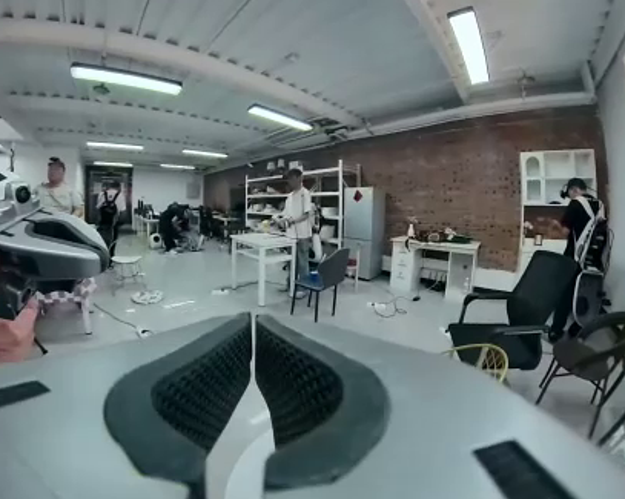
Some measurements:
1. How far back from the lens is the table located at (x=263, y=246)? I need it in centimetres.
293.8 centimetres
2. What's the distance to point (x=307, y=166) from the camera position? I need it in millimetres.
5606 millimetres
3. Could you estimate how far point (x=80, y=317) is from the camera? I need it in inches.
75.3 inches
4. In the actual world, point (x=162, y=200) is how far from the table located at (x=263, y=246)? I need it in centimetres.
478.5 centimetres
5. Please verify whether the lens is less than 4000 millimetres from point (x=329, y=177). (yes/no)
no
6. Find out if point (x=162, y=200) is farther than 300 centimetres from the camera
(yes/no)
yes
